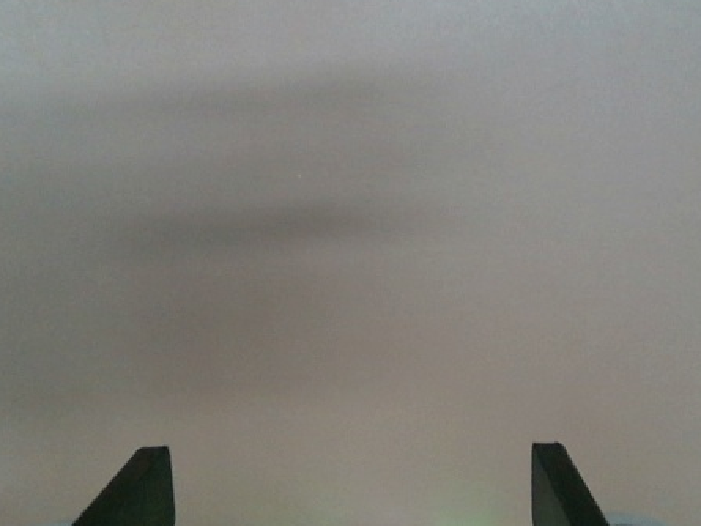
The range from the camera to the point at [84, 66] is 54.1 cm.
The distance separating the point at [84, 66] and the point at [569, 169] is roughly 44.0 cm.
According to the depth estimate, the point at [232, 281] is 61.0 cm from the camera.
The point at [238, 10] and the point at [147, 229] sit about 22.4 cm from each other.
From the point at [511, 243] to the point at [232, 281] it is 27.3 cm.
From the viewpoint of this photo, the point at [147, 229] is 59.7 cm away.
